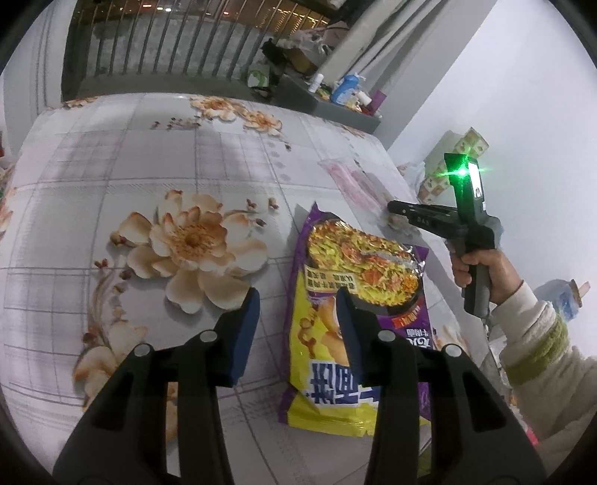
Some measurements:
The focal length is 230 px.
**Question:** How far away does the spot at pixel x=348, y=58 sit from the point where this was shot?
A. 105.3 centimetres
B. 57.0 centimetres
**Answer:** A

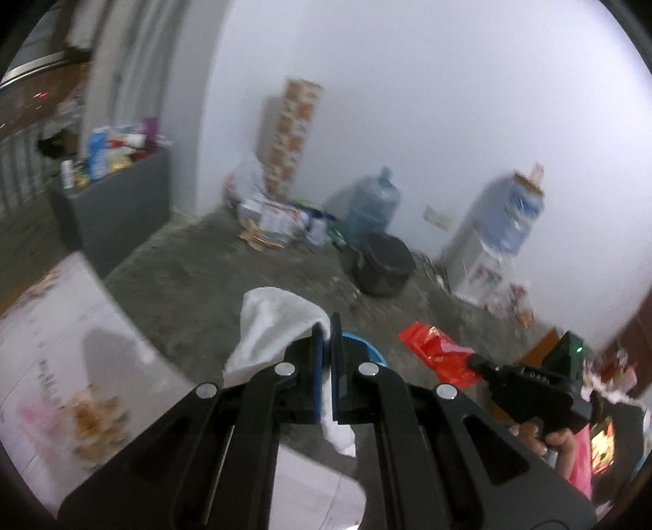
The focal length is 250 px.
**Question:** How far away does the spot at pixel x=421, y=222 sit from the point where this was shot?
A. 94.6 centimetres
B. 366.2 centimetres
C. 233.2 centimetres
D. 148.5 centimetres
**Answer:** D

